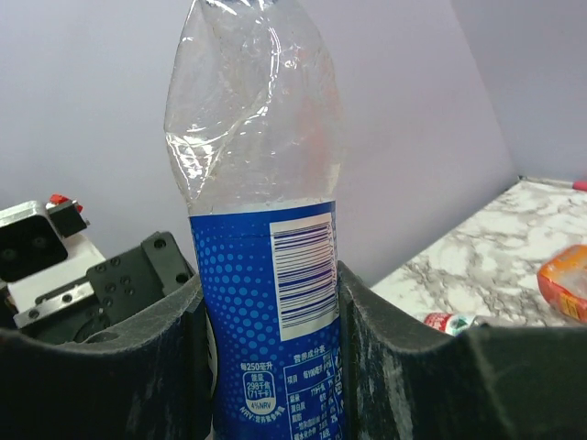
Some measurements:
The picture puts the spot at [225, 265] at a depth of 0.096 metres.
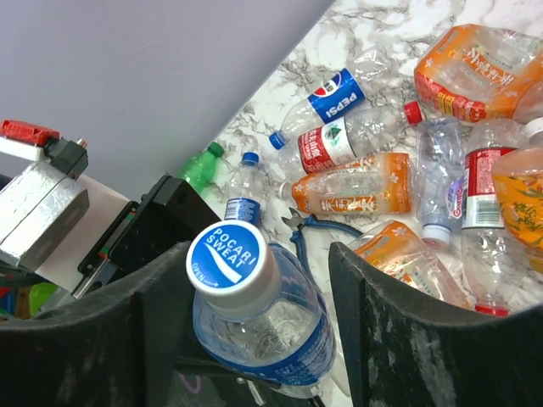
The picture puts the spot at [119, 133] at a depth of 0.657 metres.
